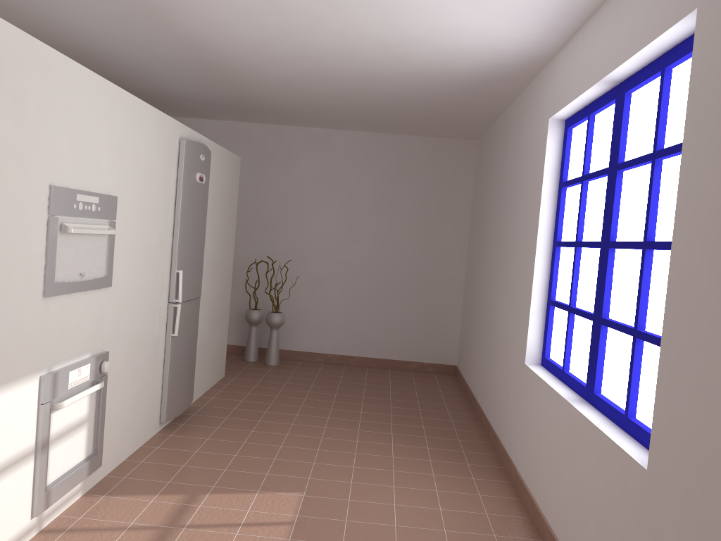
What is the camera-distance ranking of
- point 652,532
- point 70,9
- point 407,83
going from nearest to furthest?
point 652,532 < point 70,9 < point 407,83

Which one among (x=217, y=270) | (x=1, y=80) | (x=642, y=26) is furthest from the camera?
(x=217, y=270)

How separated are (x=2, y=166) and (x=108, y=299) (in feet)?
3.52

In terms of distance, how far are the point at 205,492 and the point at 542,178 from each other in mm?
2536

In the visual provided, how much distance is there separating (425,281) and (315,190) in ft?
5.00

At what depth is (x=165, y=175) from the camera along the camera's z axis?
379cm

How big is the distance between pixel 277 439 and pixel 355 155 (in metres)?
3.48

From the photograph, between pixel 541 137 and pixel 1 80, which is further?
pixel 541 137

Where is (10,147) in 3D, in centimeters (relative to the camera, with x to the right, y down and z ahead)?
(-125, -44, 223)

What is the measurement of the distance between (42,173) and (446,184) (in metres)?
4.72

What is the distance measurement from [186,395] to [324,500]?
160 cm

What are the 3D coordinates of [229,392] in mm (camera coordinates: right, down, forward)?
(-1093, 1011, 5197)

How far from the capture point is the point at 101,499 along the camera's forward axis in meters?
3.01

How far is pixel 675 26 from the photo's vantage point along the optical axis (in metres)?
2.06

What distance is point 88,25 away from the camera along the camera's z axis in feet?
12.3

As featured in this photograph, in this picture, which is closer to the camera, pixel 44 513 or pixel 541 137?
pixel 44 513

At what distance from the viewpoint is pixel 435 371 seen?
6701 millimetres

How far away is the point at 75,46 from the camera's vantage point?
424cm

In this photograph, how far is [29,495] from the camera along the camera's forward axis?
2556 millimetres

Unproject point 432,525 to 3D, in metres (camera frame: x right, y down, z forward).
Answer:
(0.35, 1.24, 3.04)

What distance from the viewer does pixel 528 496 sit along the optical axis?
330 cm

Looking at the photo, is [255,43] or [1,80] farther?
[255,43]

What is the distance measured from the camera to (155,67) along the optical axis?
15.2 ft
